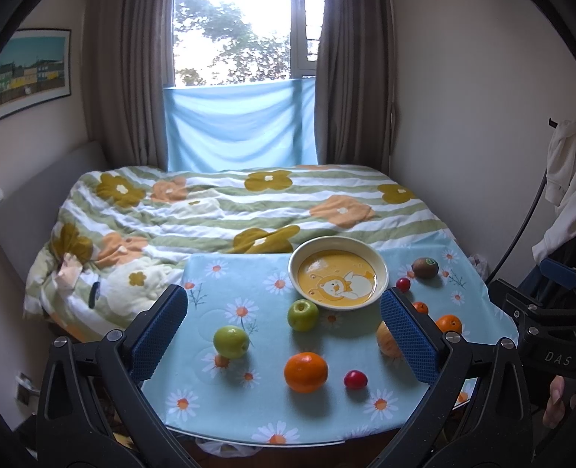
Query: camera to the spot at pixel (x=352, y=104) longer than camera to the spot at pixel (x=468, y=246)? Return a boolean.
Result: True
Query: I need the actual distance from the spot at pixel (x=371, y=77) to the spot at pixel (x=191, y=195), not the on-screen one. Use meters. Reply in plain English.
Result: It's about 1.39 m.
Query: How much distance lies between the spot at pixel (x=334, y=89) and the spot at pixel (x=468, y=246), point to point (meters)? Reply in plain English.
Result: Just about 1.27 m.
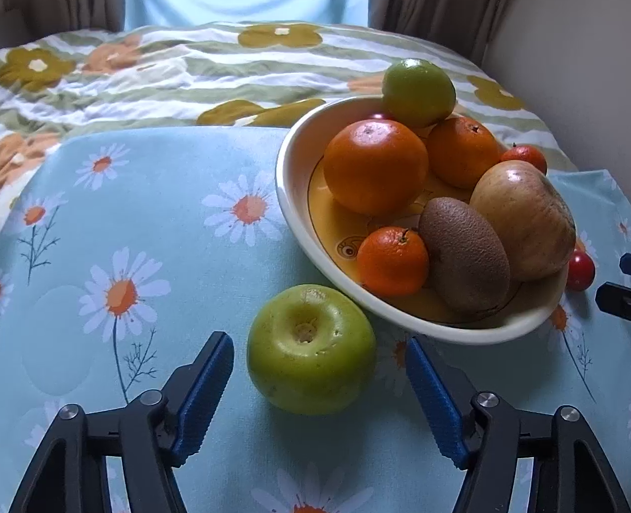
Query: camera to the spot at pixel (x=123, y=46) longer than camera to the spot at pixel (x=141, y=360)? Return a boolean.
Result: True
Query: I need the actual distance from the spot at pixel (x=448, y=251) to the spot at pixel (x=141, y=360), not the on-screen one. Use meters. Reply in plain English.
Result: It's about 0.16 m.
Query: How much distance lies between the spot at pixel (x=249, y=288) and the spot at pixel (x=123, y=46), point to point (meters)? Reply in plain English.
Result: Just about 1.13 m.
